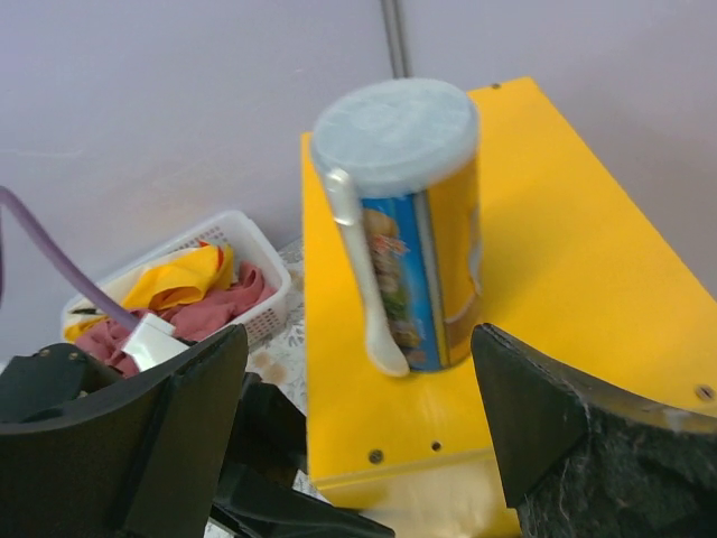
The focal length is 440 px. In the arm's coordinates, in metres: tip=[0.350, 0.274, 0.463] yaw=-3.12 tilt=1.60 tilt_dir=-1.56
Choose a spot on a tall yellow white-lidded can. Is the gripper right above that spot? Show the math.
Tall yellow white-lidded can: pixel (426, 224)
Where the gripper would land: (405, 446)
Error right in the picture ~ 0.027 m
Error up in the picture ~ 0.043 m
Picture right, in the arm's axes = (cos(yaw), sin(yaw)) = (cos(-3.12), sin(-3.12)) = (-1.000, -0.022)
Picture up, in the arm's axes = (-sin(yaw), cos(yaw)) = (0.022, -1.000)
Move = error right * picture right + error up * picture up = 0.027 * (-1.000, -0.022) + 0.043 * (0.022, -1.000) = (-0.026, -0.044) m
Goal = tip + move = (0.350, 0.274) + (-0.026, -0.044) = (0.324, 0.230) m
Distance to move = sqrt((-0.026)**2 + (-0.044)**2) = 0.051 m
Lined up (within 0.02 m)? 0.051 >= 0.02, so no
